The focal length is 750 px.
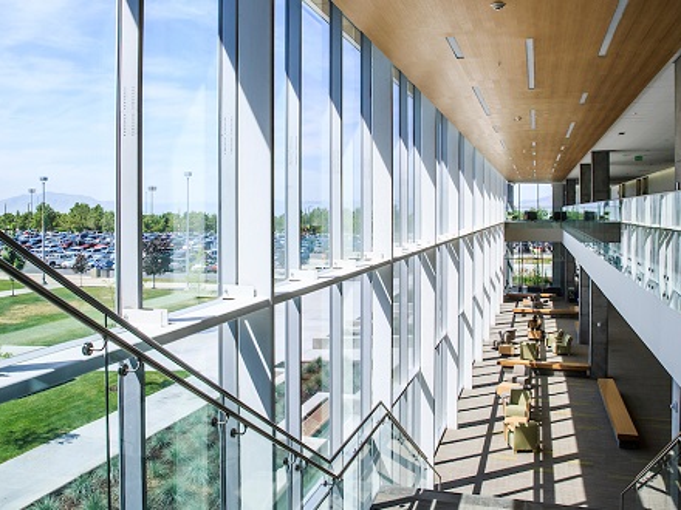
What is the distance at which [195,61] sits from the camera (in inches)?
220

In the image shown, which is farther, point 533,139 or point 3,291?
point 533,139

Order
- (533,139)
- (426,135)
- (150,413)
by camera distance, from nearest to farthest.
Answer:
(150,413) → (426,135) → (533,139)

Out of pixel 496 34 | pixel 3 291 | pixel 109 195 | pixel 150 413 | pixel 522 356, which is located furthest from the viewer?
pixel 522 356

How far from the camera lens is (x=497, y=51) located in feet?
28.5

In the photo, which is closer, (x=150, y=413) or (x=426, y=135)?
(x=150, y=413)

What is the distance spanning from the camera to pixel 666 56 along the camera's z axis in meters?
9.48

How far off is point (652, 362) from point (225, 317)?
2427 centimetres

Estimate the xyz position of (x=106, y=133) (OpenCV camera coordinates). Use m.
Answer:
(-1.38, -0.71, 4.40)

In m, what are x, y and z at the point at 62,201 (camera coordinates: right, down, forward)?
(-1.54, -0.30, 4.16)

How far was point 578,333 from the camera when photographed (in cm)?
2988

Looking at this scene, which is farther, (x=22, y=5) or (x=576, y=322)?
(x=576, y=322)

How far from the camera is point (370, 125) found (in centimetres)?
1093

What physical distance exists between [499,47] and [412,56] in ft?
3.45

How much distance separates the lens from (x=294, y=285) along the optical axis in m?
7.07

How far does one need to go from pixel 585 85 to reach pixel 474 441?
28.0ft

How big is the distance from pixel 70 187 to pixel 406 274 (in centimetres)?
925

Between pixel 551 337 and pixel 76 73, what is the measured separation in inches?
1034

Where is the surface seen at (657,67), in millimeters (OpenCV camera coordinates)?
(4220, -2509, 10169)

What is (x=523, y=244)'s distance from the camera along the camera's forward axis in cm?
4649

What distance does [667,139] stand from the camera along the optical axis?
73.3 ft

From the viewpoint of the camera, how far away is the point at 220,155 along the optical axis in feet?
19.8

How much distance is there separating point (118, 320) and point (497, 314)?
34.5 metres
